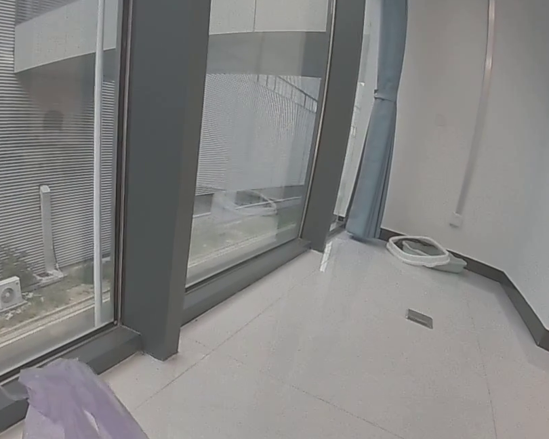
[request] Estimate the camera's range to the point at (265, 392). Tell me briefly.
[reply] The estimated depth of the point at (265, 392) from the camera is 758 mm.
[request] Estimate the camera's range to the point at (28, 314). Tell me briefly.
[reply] The estimated depth of the point at (28, 314) from the camera is 565 mm.
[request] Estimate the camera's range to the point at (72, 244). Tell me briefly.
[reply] The estimated depth of the point at (72, 244) from the camera is 659 mm.
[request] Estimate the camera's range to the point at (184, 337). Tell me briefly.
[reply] The estimated depth of the point at (184, 337) from the camera is 913 mm.
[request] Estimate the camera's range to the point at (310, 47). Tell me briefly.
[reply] The estimated depth of the point at (310, 47) from the camera is 1728 mm.
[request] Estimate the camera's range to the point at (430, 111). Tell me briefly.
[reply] The estimated depth of the point at (430, 111) from the camera is 2758 mm.
